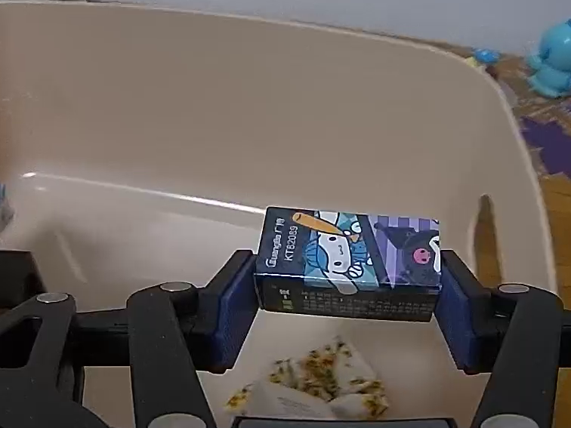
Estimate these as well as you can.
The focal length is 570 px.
Q: Estimate the true distance between the tissue pack at <331, 263> and the blue toy at <562, 56>. In inches, please. Answer in a sentence.
A: The distance separating the tissue pack at <331, 263> and the blue toy at <562, 56> is roughly 15.5 inches.
Q: In the real world, how wide is the tissue pack at <331, 263>? In inches, please. Answer in a sentence.
A: To fit around the tissue pack at <331, 263>, the fingers should spread 1.0 inches.
Q: Give me the longest visible dimension of the tissue pack at <331, 263>. In inches, please. Answer in a sentence.
A: Judging from the image, the tissue pack at <331, 263> is about 1.7 inches long.
Q: Which one is closer up, the blue toy at <562, 56> or the tissue pack at <331, 263>? Answer in a sentence.
A: Out of the blue toy at <562, 56> and the tissue pack at <331, 263>, closest to the camera is the tissue pack.
